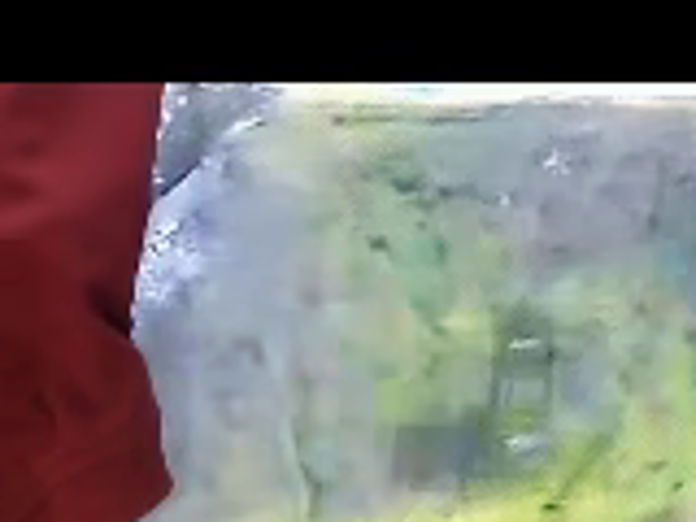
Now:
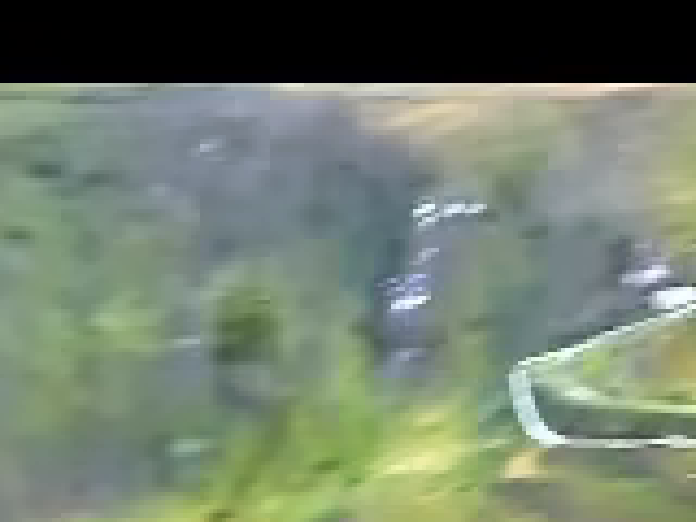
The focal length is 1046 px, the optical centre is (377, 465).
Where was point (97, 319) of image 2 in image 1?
[448, 320]
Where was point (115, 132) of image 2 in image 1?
[472, 152]
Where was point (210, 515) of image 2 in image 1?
[543, 506]
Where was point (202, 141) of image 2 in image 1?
[548, 156]
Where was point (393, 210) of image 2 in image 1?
out of view
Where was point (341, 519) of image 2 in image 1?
[667, 519]
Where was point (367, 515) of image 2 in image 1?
[691, 515]
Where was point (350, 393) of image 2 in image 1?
[680, 396]
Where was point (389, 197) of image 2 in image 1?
out of view
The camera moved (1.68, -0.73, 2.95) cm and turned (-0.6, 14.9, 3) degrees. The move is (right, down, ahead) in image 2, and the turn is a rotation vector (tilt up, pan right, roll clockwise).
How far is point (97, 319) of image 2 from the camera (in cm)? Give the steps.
Same point in image 1: (448, 320)
Lens distortion: small
With the camera's turn undone = (448, 320) rotated by (0.6, -14.9, -3) degrees = (165, 310)
Disparity in x = 165 - 97 = 68 px
Pixels from centre = 165 - 377 = -212 px
Depth = (focal length * move right - pixels from centre * move ahead) / disparity = (1046 * 1.68 - (-212) * 2.95) / 68 = (1757.28 - (-625.4)) / 68 = 2382.68 / 68 = 35.0 cm
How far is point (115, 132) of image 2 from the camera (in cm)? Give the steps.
Same point in image 1: (472, 152)
Lens distortion: small
With the camera's turn undone = (472, 152) rotated by (0.6, -14.9, -3) degrees = (181, 139)
Disparity in x = 181 - 115 = 66 px
Pixels from centre = 181 - 377 = -196 px
Depth = (focal length * move right - pixels from centre * move ahead) / disparity = (1046 * 1.68 - (-196) * 2.95) / 66 = (1757.28 - (-578.2)) / 66 = 2335.48 / 66 = 35.4 cm
